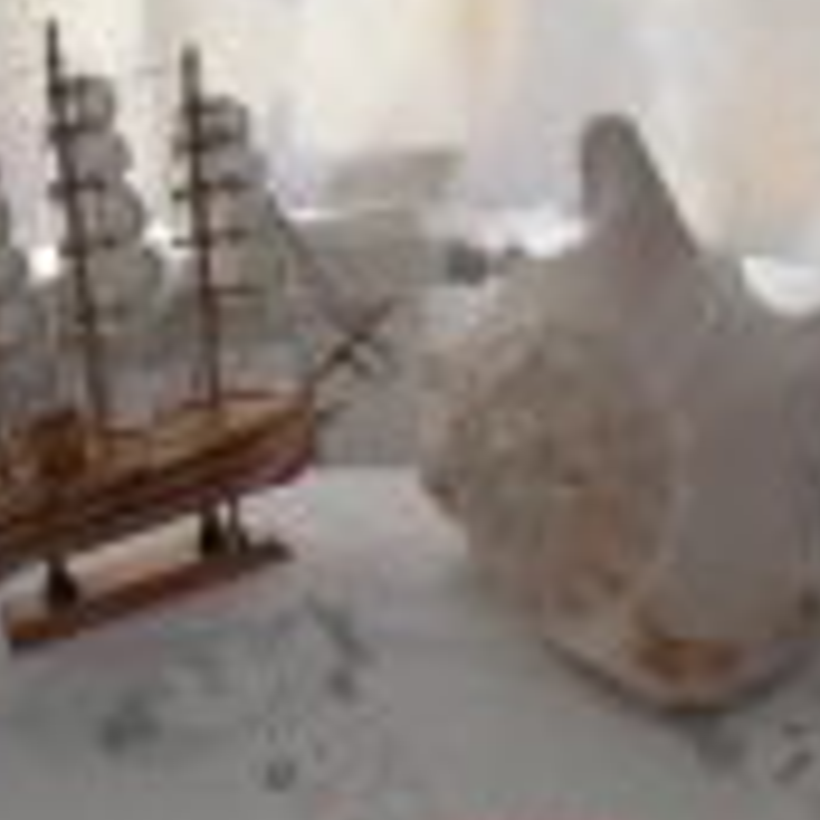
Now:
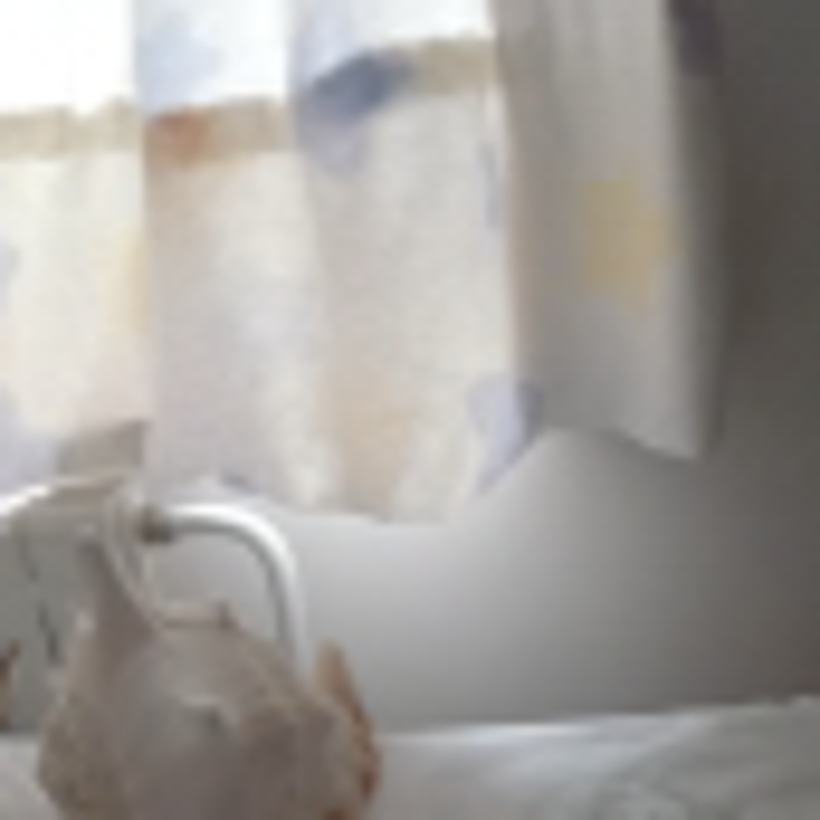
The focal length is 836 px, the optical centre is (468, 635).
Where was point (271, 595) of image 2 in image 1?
hidden
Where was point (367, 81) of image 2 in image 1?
out of view
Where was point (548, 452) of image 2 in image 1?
out of view
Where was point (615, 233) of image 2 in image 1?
out of view
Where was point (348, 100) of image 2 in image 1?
out of view
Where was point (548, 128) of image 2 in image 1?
out of view
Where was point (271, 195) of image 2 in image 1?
out of view
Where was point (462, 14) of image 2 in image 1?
out of view
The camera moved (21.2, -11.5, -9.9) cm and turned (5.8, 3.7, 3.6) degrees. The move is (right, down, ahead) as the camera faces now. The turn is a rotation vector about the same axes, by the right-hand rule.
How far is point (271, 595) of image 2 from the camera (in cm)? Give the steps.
In image 1: hidden, so can't triangulate
Depth by eye ≈ 71.2 cm
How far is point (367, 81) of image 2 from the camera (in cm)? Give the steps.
In image 1: out of view, so can't triangulate
Depth by eye ≈ 43.5 cm
